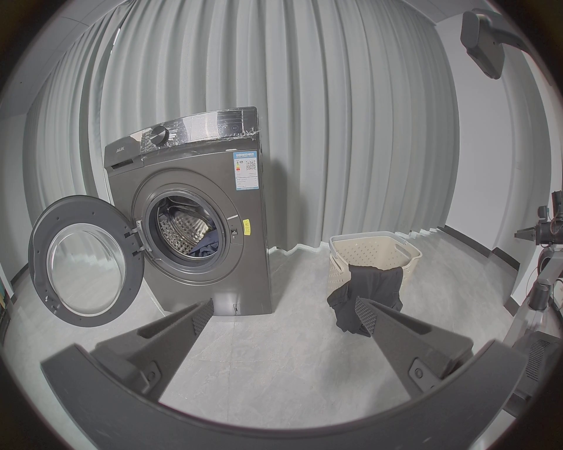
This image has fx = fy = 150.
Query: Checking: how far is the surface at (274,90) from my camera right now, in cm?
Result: 76.7 cm, roughly.
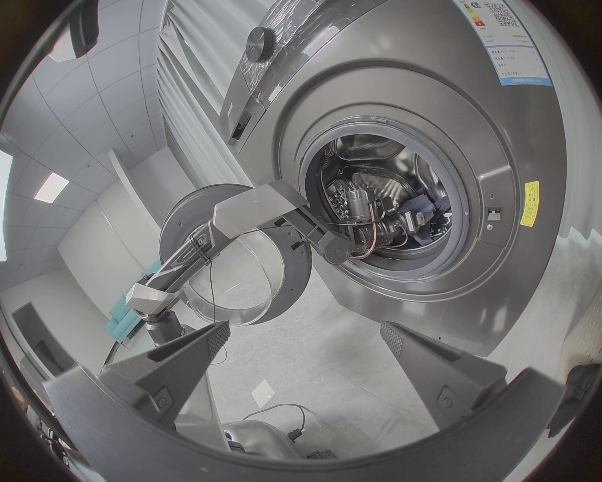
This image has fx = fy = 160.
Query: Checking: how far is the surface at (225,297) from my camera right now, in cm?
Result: 46.7 cm, roughly.
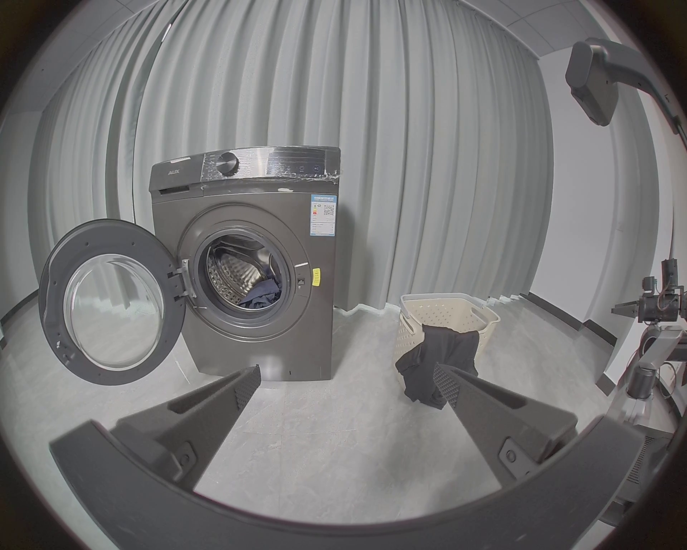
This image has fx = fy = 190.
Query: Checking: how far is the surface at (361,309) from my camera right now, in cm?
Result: 131.6 cm, roughly.
